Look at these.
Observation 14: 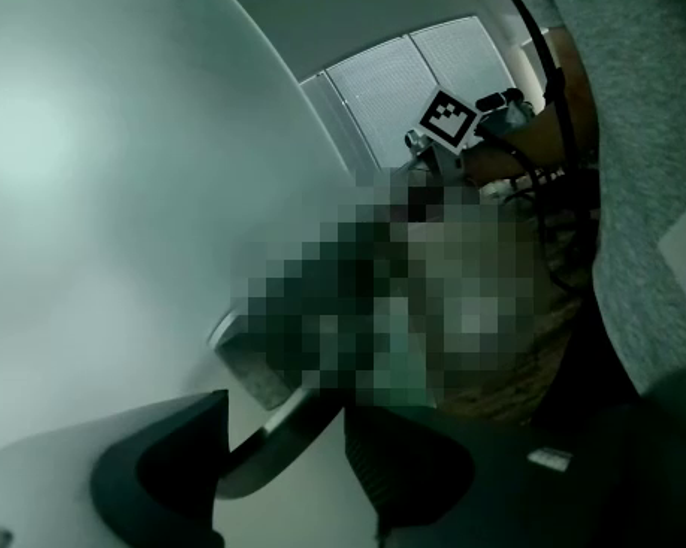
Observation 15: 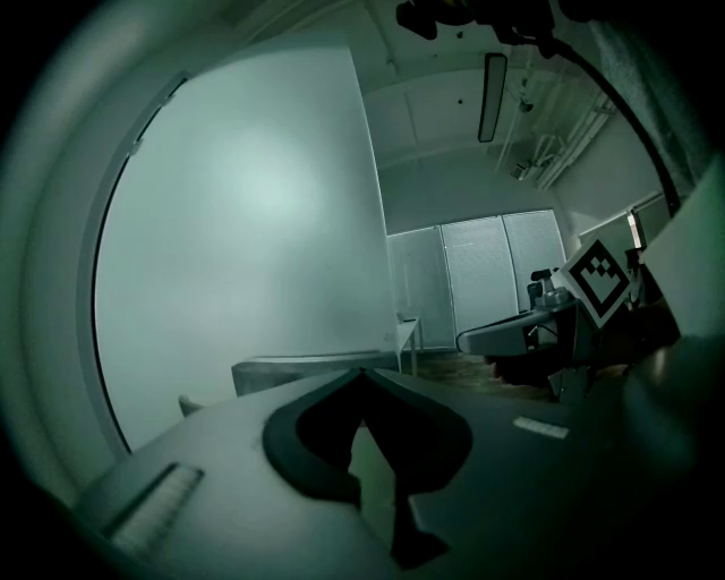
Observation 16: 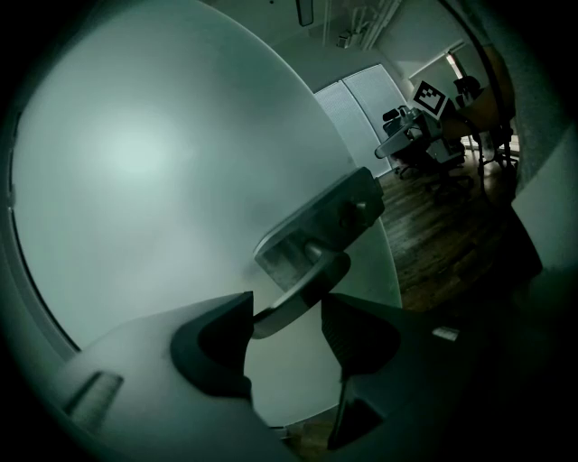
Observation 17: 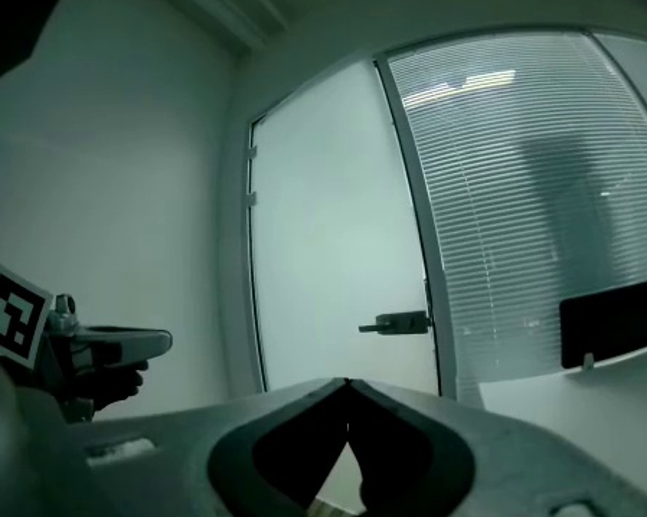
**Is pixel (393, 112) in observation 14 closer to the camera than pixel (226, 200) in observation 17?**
No

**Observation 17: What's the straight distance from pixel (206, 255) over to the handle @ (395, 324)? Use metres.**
About 1.14 m

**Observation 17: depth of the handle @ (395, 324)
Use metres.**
About 0.63 m

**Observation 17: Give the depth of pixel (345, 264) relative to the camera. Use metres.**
About 0.88 m

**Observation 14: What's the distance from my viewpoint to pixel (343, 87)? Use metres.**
About 2.36 m

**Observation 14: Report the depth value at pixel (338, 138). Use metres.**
About 2.56 m

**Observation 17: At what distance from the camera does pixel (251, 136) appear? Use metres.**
About 1.33 m

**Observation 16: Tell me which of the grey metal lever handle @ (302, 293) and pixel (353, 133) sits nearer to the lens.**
The grey metal lever handle @ (302, 293)

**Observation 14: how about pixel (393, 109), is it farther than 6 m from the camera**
No

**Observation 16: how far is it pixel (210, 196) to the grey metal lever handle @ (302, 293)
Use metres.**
About 0.11 m

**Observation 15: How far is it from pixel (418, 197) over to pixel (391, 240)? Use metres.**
About 1.01 m

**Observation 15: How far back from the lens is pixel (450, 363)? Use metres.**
About 2.28 m

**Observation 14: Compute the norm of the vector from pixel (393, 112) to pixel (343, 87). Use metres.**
About 0.68 m

